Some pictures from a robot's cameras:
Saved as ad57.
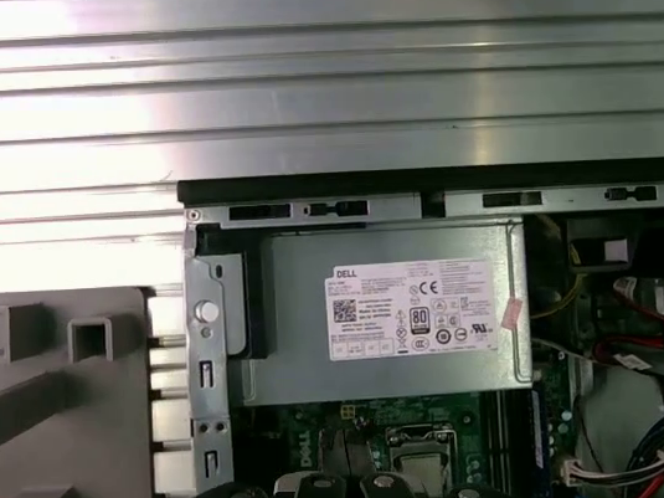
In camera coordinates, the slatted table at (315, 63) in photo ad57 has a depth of 38.5 cm.
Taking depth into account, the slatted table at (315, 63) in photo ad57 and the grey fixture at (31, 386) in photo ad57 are 31.0 cm apart.
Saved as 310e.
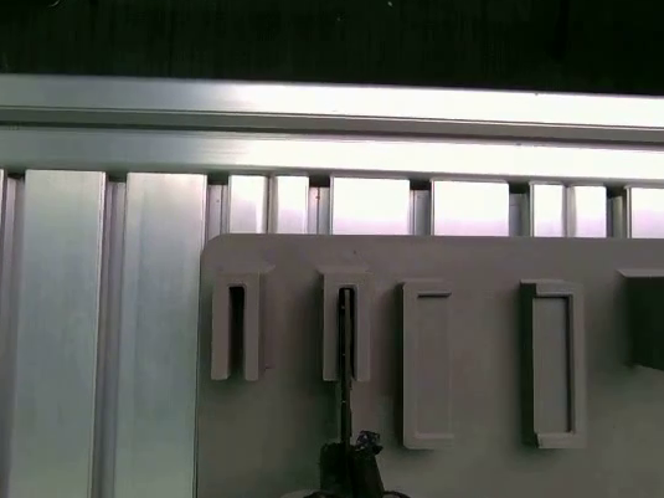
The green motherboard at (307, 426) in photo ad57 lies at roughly 36.1 cm from the camera.
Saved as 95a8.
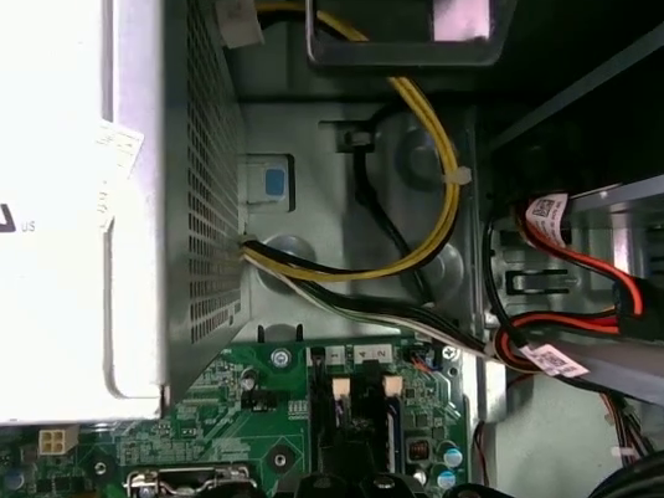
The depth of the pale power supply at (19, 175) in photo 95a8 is 6.8 cm.
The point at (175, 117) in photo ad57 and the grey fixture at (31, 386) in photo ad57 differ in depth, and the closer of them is the grey fixture at (31, 386) in photo ad57.
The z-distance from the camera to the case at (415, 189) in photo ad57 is 21.8 cm.
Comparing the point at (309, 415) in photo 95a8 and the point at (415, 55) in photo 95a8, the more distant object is the point at (309, 415) in photo 95a8.
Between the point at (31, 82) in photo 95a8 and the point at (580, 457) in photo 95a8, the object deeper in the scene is the point at (580, 457) in photo 95a8.
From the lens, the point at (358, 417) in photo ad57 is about 36.2 cm away.
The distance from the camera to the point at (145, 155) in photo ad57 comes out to 37.5 cm.
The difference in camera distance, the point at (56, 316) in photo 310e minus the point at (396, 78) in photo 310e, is -84.6 cm.
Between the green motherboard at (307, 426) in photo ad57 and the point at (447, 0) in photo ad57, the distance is 34.7 cm.
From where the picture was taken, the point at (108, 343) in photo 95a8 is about 6.8 cm away.
